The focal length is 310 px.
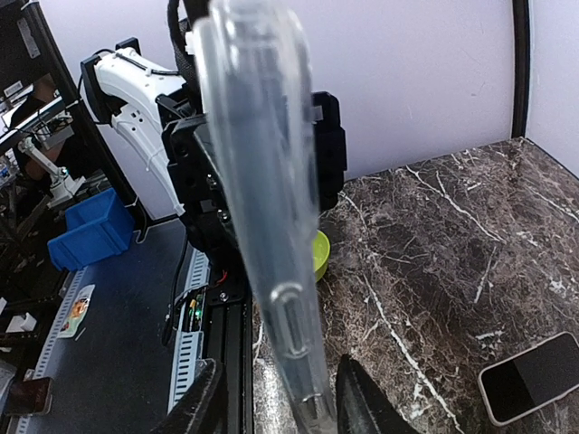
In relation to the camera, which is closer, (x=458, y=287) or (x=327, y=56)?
(x=458, y=287)

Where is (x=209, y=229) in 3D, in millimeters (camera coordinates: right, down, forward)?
(-107, 17, 455)

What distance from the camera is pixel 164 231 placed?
0.701 m

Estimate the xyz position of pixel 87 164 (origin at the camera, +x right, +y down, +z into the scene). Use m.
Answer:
(-0.826, -0.228, 1.134)

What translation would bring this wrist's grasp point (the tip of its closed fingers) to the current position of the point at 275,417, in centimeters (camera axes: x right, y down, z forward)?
(-0.7, 19.2, 23.2)

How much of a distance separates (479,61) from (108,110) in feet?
2.493

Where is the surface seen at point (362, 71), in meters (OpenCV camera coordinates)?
(0.164, -0.295, 0.566)

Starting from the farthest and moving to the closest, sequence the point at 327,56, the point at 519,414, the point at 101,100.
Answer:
1. the point at 327,56
2. the point at 101,100
3. the point at 519,414

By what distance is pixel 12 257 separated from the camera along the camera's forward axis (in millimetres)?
2506

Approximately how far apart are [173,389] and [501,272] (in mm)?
511

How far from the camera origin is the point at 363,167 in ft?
2.292

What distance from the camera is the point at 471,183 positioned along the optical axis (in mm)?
538

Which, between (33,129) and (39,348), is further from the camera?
(33,129)

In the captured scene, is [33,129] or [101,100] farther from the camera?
[33,129]

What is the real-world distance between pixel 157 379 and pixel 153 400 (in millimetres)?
36

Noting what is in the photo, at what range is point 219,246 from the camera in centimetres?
49.1

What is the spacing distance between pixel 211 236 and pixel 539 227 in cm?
55.2

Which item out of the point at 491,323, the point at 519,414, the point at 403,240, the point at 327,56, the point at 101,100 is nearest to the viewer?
the point at 519,414

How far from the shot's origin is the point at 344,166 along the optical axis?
0.185m

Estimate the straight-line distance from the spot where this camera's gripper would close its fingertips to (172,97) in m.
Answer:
0.279

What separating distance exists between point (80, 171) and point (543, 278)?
4.976 feet

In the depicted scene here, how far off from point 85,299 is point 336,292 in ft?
1.754

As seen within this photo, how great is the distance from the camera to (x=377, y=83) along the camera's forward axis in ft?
1.909

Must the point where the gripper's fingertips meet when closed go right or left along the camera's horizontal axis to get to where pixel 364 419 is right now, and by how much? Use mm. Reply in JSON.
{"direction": "right", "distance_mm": 21}

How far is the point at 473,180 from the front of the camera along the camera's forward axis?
1.776 ft

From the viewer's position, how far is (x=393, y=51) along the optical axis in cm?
54.1

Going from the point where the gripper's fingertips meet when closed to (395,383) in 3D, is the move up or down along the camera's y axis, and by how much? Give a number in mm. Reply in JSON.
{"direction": "down", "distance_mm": 147}
